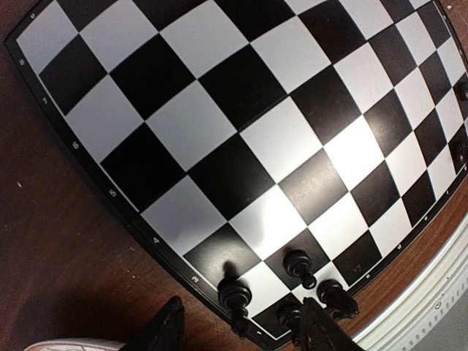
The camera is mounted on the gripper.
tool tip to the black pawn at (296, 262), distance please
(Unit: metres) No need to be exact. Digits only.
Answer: 0.05
